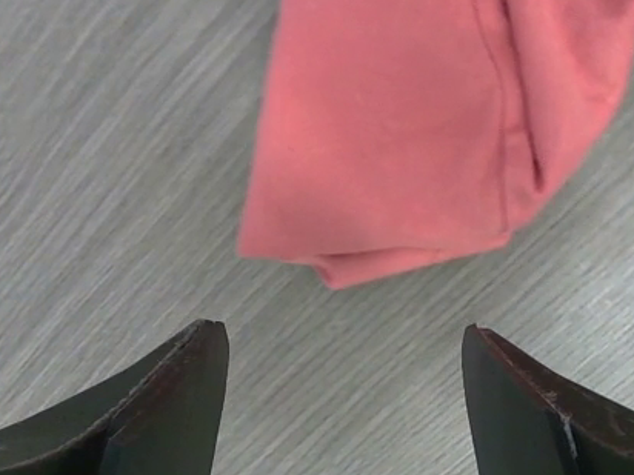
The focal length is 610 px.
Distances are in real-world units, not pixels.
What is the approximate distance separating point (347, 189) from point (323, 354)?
0.07 meters

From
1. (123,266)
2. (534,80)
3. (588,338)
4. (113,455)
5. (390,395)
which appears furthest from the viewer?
(123,266)

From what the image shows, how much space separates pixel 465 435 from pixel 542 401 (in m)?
0.12

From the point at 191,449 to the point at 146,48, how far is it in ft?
0.51

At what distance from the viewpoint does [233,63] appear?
0.21 m

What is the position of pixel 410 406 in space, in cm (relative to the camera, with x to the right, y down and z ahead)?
(3.3, 5.9, 20.7)

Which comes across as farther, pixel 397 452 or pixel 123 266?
pixel 123 266

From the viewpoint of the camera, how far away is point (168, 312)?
23.0cm

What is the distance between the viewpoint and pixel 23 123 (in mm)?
241

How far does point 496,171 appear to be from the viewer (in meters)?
0.16

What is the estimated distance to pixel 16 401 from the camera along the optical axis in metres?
0.26

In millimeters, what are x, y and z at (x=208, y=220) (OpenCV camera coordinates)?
(-39, -6, 222)

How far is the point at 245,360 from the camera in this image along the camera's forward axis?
223 millimetres

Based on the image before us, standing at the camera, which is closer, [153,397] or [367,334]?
[153,397]

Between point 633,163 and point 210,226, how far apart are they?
143 mm

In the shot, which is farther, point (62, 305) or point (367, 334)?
point (62, 305)

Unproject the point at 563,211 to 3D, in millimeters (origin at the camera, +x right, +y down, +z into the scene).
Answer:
(78, -8, 187)

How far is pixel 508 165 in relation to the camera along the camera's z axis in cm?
16.3

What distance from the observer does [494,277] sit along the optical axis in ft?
0.64

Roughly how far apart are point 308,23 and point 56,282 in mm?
143

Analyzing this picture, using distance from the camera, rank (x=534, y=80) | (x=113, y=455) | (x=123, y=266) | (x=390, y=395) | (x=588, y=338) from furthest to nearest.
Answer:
(x=123, y=266) → (x=390, y=395) → (x=588, y=338) → (x=534, y=80) → (x=113, y=455)

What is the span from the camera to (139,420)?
0.09 m

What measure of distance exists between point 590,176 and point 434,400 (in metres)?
0.09
